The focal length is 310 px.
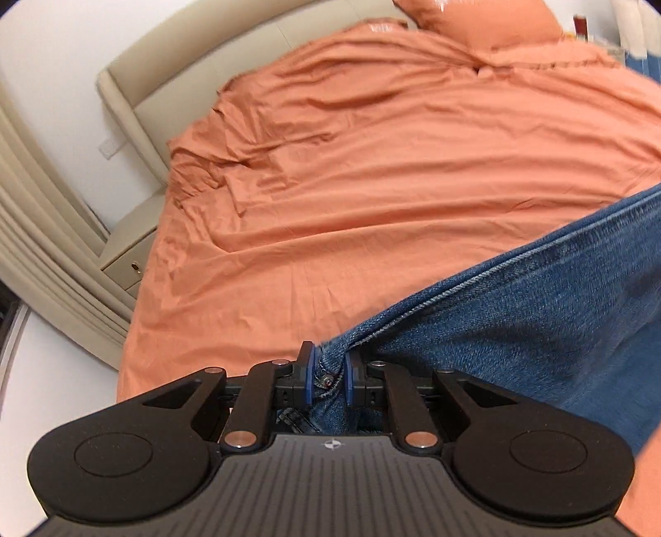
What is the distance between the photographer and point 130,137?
927 mm

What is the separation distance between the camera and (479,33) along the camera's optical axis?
0.671m

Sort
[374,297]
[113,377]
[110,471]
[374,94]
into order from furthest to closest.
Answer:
[113,377] → [374,94] → [374,297] → [110,471]

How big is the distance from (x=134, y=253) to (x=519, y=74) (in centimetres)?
142.4

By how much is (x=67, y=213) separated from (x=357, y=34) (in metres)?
1.349

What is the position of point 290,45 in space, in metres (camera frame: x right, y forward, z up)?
(-0.130, 0.837, 0.796)

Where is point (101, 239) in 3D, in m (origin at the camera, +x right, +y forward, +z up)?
(-1.093, 1.179, 0.173)

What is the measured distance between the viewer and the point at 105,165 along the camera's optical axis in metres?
1.084

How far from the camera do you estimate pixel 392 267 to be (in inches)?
14.50

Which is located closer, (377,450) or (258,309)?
(377,450)

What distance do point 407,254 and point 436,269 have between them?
4.4cm

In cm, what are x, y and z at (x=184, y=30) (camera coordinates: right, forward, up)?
(-51.3, 73.8, 87.0)

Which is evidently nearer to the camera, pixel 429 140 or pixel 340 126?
pixel 429 140

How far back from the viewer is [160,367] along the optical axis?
0.399 metres

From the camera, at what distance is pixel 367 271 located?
1.244 ft

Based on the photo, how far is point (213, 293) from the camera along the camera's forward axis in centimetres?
44.8

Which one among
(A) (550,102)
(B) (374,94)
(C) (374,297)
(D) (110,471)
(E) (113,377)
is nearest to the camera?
(D) (110,471)

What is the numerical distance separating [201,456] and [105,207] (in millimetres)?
1652

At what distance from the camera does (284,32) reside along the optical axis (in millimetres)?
809

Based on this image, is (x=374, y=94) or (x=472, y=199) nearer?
(x=472, y=199)

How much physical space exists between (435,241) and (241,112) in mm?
682

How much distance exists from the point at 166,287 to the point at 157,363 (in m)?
0.176

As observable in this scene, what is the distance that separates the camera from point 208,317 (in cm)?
42.5
